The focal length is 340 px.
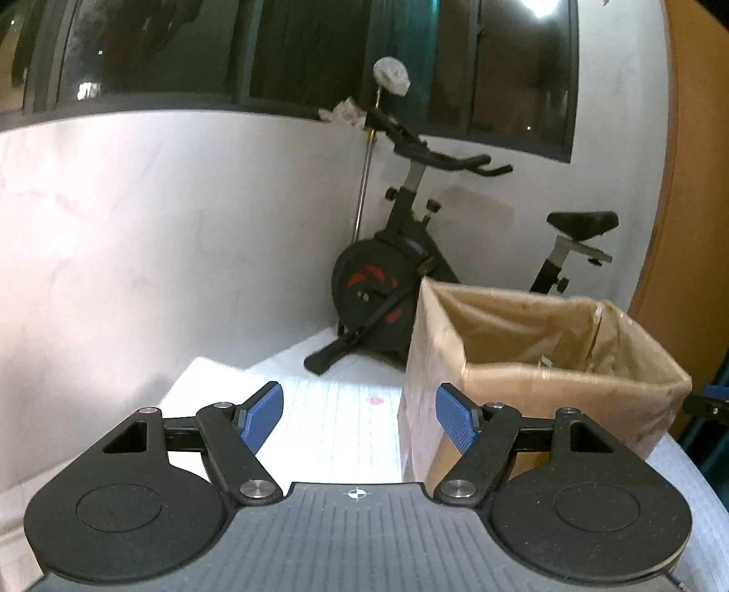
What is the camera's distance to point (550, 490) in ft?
0.178

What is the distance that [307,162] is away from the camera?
1.215 meters

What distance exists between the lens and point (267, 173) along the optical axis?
1100 mm

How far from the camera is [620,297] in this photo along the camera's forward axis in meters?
1.029

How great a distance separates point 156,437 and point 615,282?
4.561 ft

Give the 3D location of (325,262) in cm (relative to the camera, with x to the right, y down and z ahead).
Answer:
(-16.0, -19.0, 147.1)

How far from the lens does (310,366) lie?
1425mm

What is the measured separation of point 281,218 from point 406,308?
22.57 inches

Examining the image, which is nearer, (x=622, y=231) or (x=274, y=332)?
(x=622, y=231)

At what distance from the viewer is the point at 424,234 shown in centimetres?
118.6

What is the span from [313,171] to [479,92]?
839mm

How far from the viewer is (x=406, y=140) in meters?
1.110

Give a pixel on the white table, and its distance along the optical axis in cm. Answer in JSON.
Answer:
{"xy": [328, 424], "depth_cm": 45.7}

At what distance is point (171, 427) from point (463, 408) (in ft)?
0.300

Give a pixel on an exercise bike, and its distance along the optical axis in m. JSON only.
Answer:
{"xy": [410, 273], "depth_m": 1.217}

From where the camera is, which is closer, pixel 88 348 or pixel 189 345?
pixel 88 348

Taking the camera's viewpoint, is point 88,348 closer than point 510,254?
Yes

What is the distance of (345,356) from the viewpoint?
4.913 ft

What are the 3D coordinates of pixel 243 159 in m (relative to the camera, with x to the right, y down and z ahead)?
(-0.392, -0.481, 1.008)
